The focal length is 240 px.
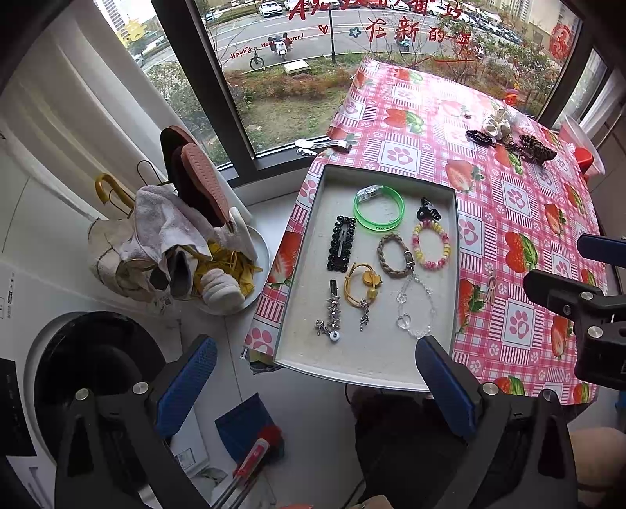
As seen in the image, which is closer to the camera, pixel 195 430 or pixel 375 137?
pixel 375 137

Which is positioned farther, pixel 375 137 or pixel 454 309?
pixel 375 137

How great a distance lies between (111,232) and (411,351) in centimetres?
71.7

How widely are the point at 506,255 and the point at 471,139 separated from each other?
27.7 cm

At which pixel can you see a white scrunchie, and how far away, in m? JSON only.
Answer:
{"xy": [497, 124], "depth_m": 0.382}

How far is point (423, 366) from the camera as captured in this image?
100 mm

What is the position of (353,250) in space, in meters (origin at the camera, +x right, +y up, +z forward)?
(0.054, 0.024, 0.336)

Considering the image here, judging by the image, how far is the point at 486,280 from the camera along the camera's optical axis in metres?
0.31

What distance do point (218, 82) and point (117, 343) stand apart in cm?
74.3

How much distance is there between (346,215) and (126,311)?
2.097 ft

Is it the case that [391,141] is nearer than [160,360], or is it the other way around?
[391,141]

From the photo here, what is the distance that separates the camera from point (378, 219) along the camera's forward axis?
0.35 meters

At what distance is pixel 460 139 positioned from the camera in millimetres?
398

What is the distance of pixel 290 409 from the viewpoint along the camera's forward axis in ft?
2.55

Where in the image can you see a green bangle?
(378,208)

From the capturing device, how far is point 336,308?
308mm

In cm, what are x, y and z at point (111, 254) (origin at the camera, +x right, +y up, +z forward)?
(-49.0, 3.1, 42.7)

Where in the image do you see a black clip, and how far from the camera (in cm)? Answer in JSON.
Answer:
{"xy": [341, 244], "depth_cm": 33.4}

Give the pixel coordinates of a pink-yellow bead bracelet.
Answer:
(430, 246)

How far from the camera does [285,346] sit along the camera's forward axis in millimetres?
303

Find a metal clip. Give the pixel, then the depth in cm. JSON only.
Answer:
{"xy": [321, 146], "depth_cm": 42.2}

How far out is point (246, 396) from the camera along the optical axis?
2.640 ft

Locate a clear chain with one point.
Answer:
(416, 309)
